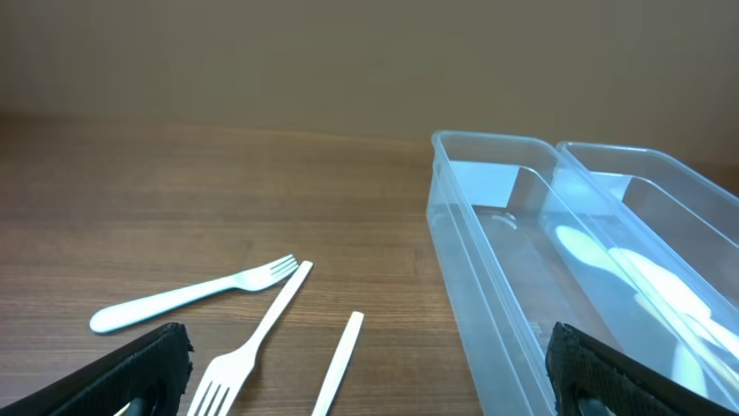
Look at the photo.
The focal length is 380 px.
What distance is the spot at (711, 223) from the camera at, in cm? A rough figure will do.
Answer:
36 centimeters
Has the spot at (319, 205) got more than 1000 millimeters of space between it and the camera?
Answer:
no
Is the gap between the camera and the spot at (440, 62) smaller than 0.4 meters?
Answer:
no
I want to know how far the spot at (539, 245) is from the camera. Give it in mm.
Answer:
414 millimeters
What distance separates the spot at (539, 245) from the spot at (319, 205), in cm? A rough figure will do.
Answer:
25 centimeters
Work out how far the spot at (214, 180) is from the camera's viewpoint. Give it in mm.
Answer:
462 millimeters
